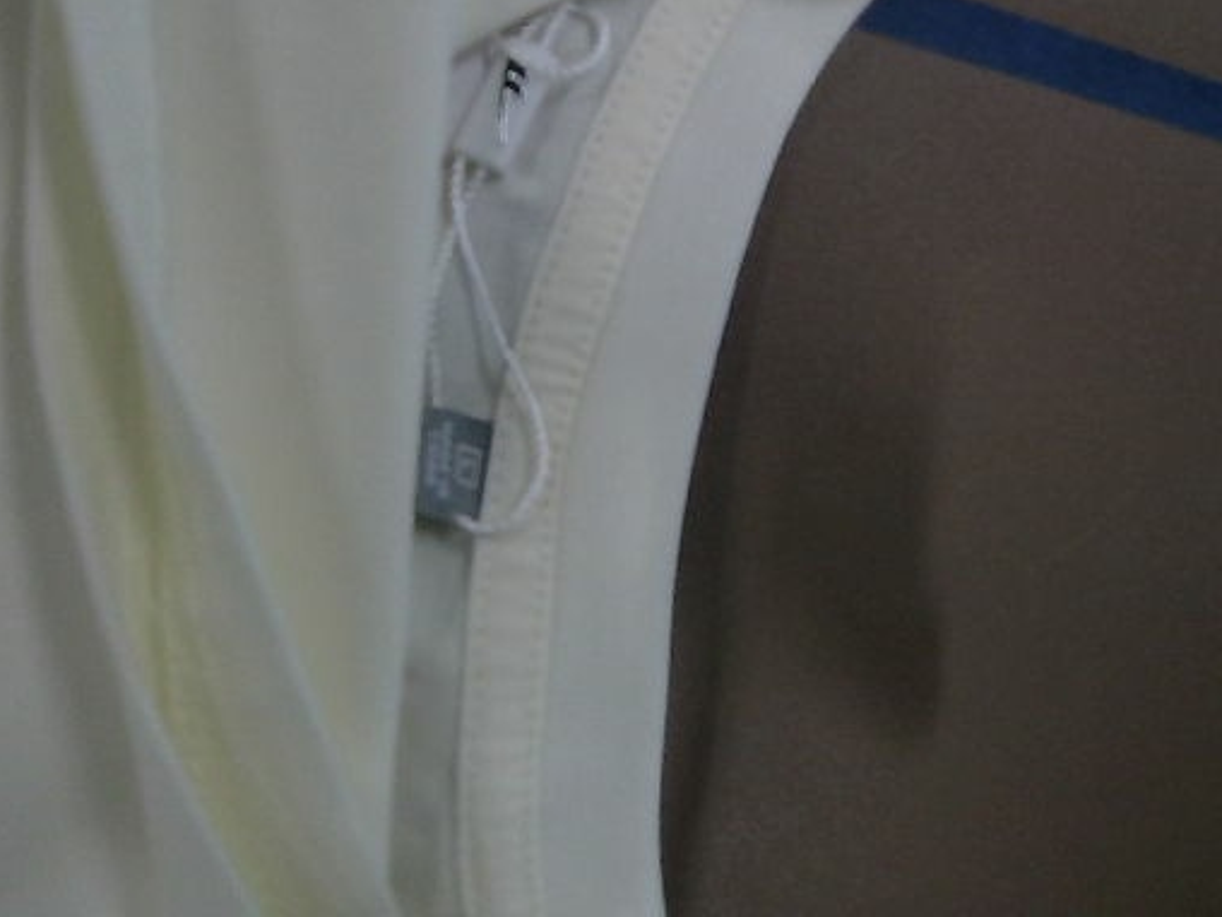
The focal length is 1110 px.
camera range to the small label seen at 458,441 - 15.2 cm
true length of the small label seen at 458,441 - 1.5 cm
